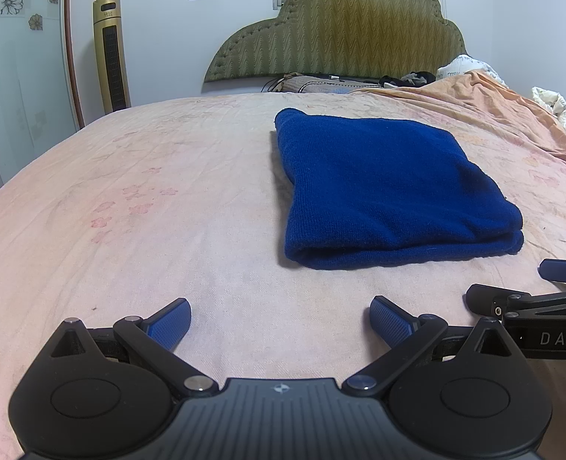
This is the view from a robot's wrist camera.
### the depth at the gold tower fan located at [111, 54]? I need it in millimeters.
837 mm

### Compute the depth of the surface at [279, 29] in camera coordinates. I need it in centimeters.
114.6 cm

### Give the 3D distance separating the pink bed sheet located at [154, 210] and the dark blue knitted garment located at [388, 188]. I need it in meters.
0.192 m

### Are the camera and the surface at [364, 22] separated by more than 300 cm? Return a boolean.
false

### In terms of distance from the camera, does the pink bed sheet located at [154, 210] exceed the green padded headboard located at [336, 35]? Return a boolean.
false

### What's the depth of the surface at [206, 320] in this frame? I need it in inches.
5.4 in

